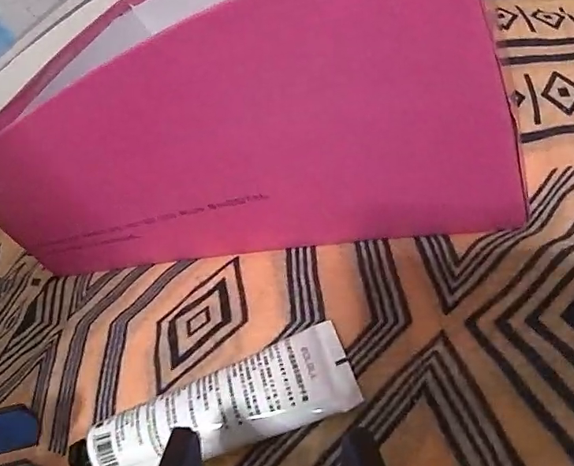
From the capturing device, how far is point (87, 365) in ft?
0.702

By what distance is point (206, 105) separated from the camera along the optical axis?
0.519 ft

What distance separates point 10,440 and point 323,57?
0.594ft

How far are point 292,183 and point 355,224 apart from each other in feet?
0.096

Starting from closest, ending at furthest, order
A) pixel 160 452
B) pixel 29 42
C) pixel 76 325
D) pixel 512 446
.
pixel 512 446 → pixel 160 452 → pixel 76 325 → pixel 29 42

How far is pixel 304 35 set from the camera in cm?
12.9

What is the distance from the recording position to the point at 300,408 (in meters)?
0.135

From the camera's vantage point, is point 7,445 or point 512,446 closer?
point 512,446

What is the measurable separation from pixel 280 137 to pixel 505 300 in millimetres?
90

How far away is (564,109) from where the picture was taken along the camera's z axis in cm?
19.4

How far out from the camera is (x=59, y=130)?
185 mm

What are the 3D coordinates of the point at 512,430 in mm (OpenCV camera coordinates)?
(60, 49, 109)

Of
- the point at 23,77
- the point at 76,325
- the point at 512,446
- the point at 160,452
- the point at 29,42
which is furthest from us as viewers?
the point at 23,77

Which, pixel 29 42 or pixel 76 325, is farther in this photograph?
pixel 29 42

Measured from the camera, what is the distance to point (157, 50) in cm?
14.5

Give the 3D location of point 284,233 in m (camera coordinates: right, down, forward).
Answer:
(-0.001, 0.000, 0.201)

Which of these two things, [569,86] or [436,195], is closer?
[436,195]

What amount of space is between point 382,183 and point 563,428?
97mm

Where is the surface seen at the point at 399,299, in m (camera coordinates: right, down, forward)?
(0.038, 0.022, 0.160)

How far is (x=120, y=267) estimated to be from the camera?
0.264m

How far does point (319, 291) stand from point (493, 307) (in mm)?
66

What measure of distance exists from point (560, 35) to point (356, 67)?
19.8 centimetres

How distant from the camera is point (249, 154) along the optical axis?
0.171 metres
